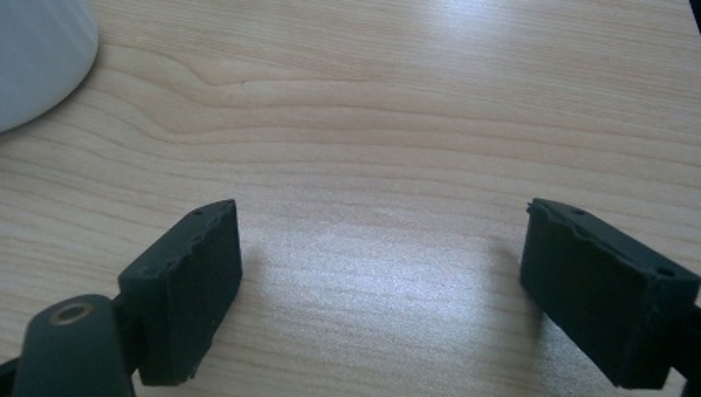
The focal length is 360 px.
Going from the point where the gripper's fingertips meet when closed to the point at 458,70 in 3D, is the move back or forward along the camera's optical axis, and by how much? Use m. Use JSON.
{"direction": "forward", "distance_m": 0.031}

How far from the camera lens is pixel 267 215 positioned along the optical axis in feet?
0.373

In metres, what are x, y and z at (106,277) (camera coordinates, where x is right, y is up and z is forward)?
(-0.071, -0.023, 0.104)

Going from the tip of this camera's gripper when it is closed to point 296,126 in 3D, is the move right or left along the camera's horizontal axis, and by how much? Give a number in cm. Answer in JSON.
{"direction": "left", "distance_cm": 2.8}

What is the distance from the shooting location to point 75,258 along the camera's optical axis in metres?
0.107

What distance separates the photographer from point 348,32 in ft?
0.509

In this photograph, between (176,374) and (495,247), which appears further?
(495,247)

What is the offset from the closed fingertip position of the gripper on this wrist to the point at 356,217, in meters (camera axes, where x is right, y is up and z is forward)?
(-0.007, 0.000, 0.001)

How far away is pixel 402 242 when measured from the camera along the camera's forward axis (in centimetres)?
10.9

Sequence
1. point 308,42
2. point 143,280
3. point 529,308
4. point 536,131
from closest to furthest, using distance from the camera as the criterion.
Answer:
point 143,280 < point 529,308 < point 536,131 < point 308,42

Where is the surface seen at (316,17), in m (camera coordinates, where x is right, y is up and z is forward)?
(-0.015, 0.081, 0.160)

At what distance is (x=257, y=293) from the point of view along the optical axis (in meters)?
0.102

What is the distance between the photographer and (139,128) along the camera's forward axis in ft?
0.429

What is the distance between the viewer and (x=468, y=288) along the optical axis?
102mm

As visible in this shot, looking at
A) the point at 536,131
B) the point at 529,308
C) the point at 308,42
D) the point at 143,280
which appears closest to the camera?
the point at 143,280

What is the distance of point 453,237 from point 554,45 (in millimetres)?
102

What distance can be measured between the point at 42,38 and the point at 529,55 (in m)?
0.180

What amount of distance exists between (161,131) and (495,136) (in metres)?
0.120

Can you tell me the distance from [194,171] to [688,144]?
0.566ft

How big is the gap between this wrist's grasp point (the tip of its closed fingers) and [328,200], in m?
0.017

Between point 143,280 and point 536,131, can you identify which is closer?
point 143,280

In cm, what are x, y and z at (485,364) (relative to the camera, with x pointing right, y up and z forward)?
(3.5, -4.3, 9.3)

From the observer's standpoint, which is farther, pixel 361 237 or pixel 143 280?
pixel 361 237

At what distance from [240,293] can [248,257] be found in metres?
0.011

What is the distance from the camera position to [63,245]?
0.358 feet

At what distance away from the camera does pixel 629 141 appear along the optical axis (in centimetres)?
12.7

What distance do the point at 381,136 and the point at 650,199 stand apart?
9.0 centimetres
